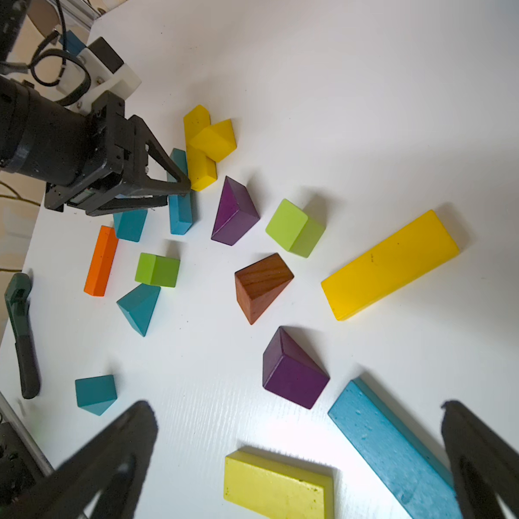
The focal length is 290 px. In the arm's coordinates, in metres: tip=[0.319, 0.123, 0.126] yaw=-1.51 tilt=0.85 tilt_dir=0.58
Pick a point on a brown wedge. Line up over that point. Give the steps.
Brown wedge: pixel (263, 288)
Where the gripper would land: (383, 375)
Gap right in the image: about -0.086 m
Gap up in the image: about 0.057 m
Image right, in the arm's axes = (cos(yaw), sin(yaw)) = (cos(-1.51), sin(-1.51)) = (0.061, -0.998)
Image up, in the arm's axes = (-sin(yaw), cos(yaw)) = (0.998, 0.061)
Move = gap right * image right + gap up * image up = -0.086 * (0.061, -0.998) + 0.057 * (0.998, 0.061) = (0.052, 0.089) m
Target = tip + move = (0.319, 0.123) + (0.052, 0.089) = (0.371, 0.212) m
Length of the move = sqrt(0.052^2 + 0.089^2) = 0.103 m
Lined up already (within 0.02 m)? 0.103 >= 0.02, so no
